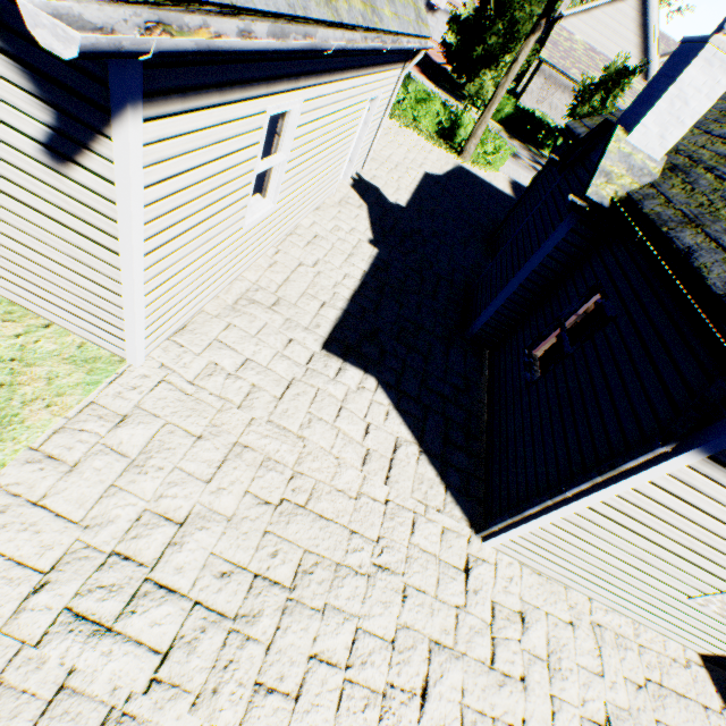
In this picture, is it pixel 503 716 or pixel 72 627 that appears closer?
pixel 72 627

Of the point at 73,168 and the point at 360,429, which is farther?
the point at 360,429

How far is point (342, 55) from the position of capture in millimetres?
5281

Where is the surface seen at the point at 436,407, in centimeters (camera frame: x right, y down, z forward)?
(119, 73, 593)

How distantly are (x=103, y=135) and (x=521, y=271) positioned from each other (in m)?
6.05

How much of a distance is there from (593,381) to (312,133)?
5.45m

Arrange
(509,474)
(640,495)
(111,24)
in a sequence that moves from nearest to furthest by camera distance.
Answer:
(111,24) < (640,495) < (509,474)

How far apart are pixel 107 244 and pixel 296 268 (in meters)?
3.75

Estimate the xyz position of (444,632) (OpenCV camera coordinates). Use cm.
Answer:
(85, 284, 383)

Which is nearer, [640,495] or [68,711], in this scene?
[68,711]

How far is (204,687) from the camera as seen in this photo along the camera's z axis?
285 cm

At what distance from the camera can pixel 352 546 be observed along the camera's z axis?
13.1ft

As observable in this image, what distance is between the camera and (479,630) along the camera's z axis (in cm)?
399

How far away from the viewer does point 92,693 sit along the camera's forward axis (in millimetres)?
2602

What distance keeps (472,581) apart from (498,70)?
2263cm

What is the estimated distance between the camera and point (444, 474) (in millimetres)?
5133

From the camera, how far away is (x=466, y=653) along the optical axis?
12.4 feet

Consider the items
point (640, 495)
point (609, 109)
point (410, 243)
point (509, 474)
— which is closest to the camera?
point (640, 495)

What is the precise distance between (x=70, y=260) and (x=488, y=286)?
7.06 meters

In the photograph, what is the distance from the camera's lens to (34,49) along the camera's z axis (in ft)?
7.59

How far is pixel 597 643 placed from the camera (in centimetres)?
447

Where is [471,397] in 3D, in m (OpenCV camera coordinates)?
(1.93, 0.62, 6.46)

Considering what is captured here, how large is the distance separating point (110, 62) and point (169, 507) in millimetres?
3503
